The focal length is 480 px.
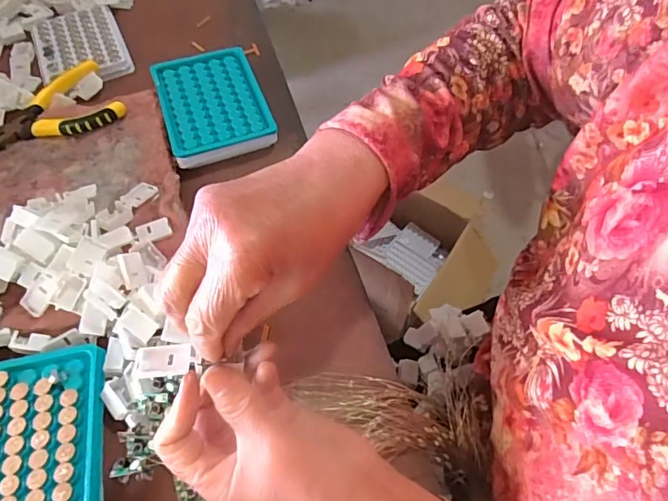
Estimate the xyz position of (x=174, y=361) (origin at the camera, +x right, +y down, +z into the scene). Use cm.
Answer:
(-8.4, 5.8, 25.4)

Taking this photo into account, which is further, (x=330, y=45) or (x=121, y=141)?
(x=330, y=45)

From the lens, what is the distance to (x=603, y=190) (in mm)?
252

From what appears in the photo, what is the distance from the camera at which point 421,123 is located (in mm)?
277

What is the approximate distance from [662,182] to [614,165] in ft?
0.097

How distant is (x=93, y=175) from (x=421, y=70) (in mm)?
303

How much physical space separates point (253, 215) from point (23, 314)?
246 mm

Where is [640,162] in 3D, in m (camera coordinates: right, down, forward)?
(0.148, -0.042, 0.233)

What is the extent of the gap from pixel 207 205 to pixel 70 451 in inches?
7.78

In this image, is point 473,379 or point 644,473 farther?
point 473,379

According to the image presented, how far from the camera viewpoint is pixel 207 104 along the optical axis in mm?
468

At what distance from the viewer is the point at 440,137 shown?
29.1 centimetres

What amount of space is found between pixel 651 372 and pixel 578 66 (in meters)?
0.175

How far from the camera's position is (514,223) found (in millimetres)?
1302

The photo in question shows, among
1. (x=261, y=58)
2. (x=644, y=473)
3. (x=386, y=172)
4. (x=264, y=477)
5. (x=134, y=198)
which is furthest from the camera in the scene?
(x=261, y=58)

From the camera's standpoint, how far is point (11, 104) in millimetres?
483

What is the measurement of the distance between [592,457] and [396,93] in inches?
8.40

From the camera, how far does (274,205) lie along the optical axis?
0.746 ft

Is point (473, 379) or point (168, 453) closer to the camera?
point (168, 453)

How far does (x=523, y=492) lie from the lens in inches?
10.63

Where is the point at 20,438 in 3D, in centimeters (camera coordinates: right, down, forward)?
(-19.7, 11.8, 30.3)

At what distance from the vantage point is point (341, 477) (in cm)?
24.4

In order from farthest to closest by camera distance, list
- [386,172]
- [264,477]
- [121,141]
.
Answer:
1. [121,141]
2. [386,172]
3. [264,477]
